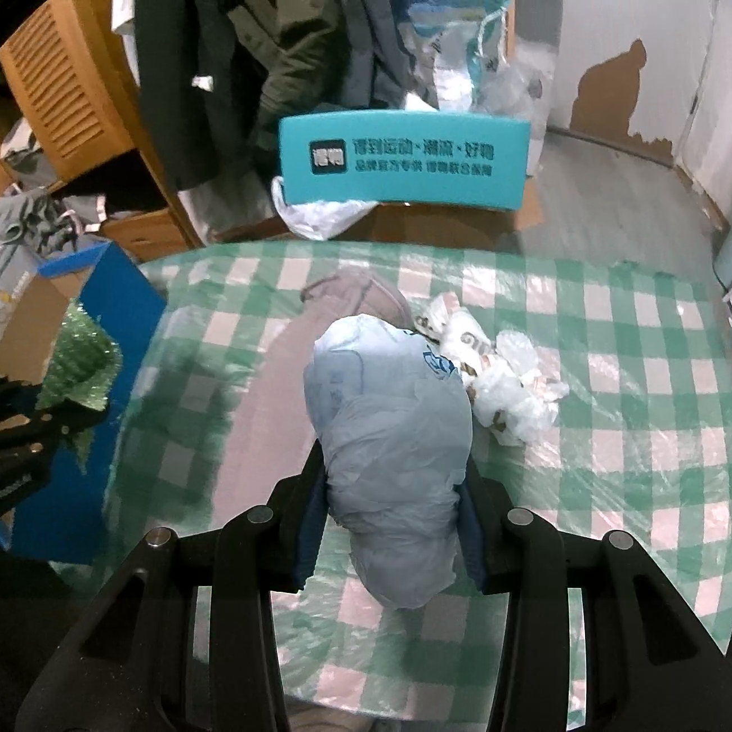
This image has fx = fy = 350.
Prompt: Turning the image 90 degrees counterclockwise, in which half would the green cloth seen at column 644, row 448 land, top or bottom?
Response: top

Prompt: If you cut the photo in half but wanted to keep the part of the green cloth seen at column 644, row 448, which half would you keep, left or right?
Response: right

